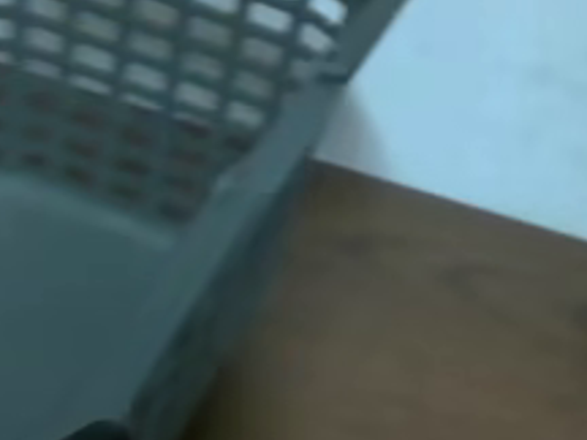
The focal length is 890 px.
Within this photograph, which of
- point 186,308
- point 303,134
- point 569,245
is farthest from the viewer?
point 569,245

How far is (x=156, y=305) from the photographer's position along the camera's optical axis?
10.92 inches

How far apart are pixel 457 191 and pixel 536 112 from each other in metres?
0.109

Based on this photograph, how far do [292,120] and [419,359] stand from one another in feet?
1.092

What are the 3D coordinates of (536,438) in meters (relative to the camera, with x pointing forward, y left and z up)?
(0.601, -0.168, -0.152)

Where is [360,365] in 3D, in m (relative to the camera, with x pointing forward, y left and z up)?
(0.630, -0.048, -0.101)

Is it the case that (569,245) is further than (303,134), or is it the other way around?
(569,245)

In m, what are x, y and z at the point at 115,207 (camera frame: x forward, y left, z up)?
(0.660, 0.120, 0.010)

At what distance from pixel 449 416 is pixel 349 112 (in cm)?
28.7

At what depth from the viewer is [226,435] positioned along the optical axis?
573 millimetres

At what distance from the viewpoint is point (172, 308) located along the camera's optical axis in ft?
0.906

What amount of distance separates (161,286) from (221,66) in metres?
0.320

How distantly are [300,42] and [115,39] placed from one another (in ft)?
0.419

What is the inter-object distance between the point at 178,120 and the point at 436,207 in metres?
0.271

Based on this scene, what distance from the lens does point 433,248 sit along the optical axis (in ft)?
2.435

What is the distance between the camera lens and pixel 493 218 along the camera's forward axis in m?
0.787

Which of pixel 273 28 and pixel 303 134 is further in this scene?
pixel 273 28

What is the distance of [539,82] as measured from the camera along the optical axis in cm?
70.4

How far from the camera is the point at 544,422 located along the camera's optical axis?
2.009ft

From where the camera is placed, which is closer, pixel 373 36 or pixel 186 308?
pixel 186 308

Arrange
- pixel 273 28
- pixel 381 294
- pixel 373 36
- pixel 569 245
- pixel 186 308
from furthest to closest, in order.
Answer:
1. pixel 569 245
2. pixel 381 294
3. pixel 273 28
4. pixel 373 36
5. pixel 186 308

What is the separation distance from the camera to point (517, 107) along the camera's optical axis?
72.4cm

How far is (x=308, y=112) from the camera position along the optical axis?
36.2cm
